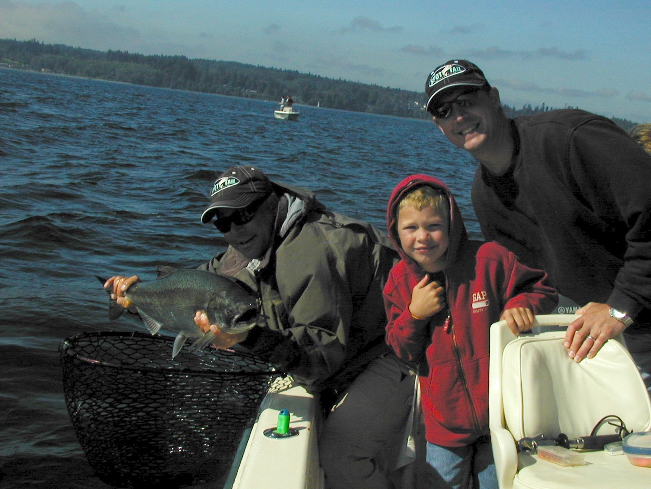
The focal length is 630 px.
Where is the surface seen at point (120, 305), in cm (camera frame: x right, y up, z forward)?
(-132, -39, 403)

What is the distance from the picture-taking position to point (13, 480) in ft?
15.3

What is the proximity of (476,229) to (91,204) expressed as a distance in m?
8.79

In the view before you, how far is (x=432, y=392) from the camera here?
10.8 feet

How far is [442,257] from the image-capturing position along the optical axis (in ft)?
10.8

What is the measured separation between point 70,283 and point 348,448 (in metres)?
6.32

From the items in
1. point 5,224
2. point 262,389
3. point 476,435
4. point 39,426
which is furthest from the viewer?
point 5,224

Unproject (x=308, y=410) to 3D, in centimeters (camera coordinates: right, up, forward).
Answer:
(-10, -93, 355)

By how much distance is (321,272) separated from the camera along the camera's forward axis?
3.34 m

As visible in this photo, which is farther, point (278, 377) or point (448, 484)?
point (278, 377)

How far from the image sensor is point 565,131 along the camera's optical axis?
9.80 feet

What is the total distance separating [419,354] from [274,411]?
89 cm

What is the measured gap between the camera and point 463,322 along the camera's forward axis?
3.23 m

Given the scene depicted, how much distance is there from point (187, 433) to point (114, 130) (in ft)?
86.8

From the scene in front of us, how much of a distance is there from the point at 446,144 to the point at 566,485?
64621 millimetres

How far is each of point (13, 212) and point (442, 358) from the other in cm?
1080

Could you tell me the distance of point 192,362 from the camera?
16.8 ft

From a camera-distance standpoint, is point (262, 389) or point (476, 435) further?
point (262, 389)

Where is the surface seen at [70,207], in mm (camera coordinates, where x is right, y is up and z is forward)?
(-5320, 777, 13070)

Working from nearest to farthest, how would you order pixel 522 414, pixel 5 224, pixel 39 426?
pixel 522 414 → pixel 39 426 → pixel 5 224

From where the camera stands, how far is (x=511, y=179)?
335cm

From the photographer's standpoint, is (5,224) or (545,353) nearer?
(545,353)

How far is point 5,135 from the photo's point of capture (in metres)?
20.3
